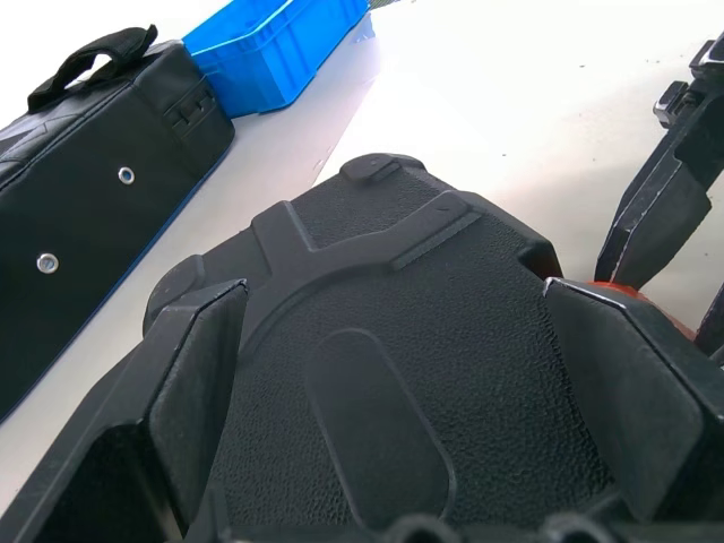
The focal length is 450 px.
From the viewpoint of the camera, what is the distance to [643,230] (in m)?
0.137

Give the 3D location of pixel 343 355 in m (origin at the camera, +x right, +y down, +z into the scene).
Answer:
(-0.006, 0.024, 0.128)

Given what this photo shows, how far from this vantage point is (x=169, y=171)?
39.1 cm

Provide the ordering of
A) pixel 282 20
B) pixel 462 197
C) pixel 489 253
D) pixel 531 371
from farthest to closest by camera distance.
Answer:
pixel 282 20 > pixel 462 197 > pixel 489 253 > pixel 531 371

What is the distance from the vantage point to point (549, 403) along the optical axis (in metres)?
0.096

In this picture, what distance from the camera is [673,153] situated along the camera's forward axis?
0.134 metres

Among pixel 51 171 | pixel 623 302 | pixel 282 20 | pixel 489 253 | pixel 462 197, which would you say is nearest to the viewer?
pixel 623 302

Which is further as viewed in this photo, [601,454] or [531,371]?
[531,371]

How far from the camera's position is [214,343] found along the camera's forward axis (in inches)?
3.08

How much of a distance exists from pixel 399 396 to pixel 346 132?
286 mm

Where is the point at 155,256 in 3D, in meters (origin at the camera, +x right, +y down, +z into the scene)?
(-0.159, -0.013, 0.344)

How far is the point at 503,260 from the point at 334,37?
49.0cm

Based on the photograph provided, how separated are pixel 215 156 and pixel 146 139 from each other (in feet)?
0.239

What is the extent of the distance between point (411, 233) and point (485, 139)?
0.493 feet

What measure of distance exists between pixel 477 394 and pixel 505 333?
0.060 feet

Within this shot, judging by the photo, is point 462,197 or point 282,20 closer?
point 462,197

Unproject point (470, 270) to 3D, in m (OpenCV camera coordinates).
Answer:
(0.031, -0.001, 0.132)

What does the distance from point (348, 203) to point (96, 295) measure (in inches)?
9.59

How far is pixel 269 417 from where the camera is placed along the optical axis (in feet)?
0.406

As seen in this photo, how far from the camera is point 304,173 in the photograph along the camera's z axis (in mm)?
341

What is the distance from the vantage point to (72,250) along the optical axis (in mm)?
315

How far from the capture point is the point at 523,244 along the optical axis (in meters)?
0.131

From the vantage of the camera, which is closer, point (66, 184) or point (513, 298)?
point (513, 298)
